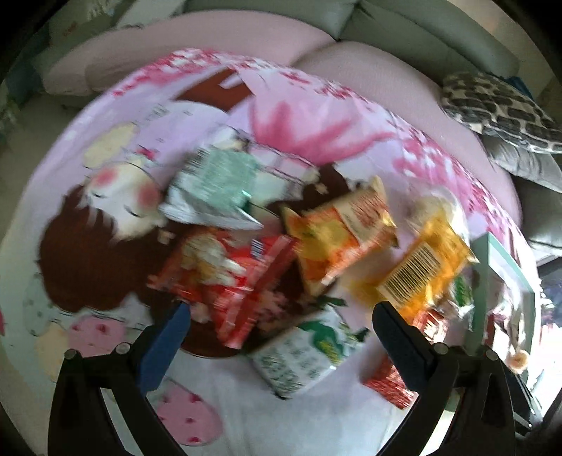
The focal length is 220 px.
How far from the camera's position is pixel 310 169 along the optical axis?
0.192m

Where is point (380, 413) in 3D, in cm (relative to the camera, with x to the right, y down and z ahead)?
(8.6, 14.8, 12.5)

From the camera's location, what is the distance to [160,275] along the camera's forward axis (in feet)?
0.460

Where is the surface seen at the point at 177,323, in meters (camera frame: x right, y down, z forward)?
(-0.049, 0.039, 0.089)

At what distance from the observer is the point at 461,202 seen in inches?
9.02

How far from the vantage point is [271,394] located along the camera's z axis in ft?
0.408

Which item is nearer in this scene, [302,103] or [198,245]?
[198,245]

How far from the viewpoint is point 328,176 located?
19.3 cm

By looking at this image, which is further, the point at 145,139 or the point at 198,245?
the point at 145,139

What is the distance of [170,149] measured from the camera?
16.7 cm

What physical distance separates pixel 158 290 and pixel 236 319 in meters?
0.074

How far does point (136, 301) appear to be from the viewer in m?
0.129

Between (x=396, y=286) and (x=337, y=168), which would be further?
(x=337, y=168)

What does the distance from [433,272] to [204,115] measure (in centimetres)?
24.7

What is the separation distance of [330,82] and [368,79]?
0.121 m

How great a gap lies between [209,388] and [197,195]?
0.435 ft

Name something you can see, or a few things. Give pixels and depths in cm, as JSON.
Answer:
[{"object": "red packet", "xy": [231, 276], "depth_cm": 10.8}, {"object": "green-white packet", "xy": [301, 354], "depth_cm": 11.6}]

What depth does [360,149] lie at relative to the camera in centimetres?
21.8
